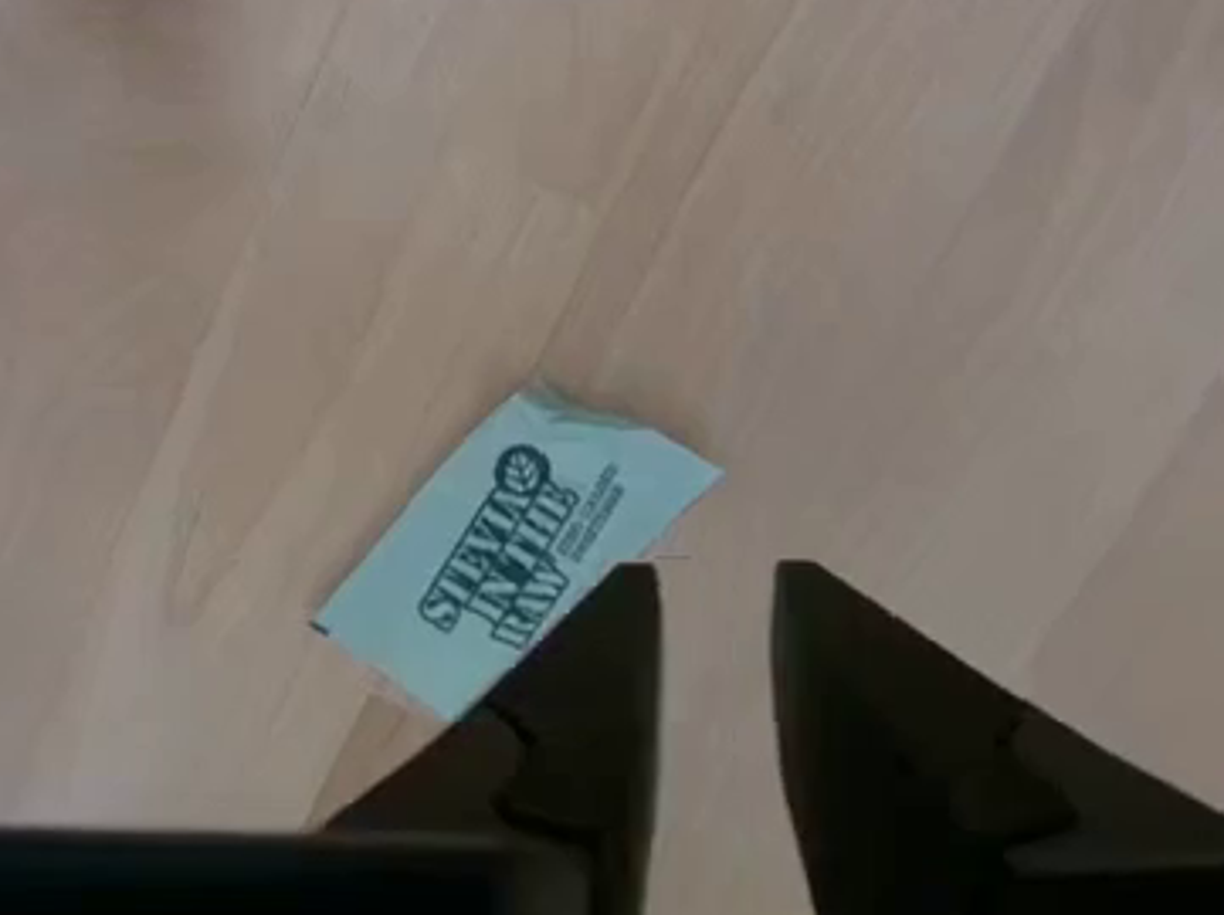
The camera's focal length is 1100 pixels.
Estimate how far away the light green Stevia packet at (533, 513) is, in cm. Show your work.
Real span ≈ 5.8 cm
Endpoints: (373, 665), (632, 420)
Span in the image = √((632 − 373)² + (665 − 420)²) = 357 px
Distance = focal length × real span / span in the image = 1100 × 5.8 / 357 = 17.9 cm
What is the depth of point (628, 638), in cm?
8.4
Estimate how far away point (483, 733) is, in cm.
6.9
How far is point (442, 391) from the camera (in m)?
0.17
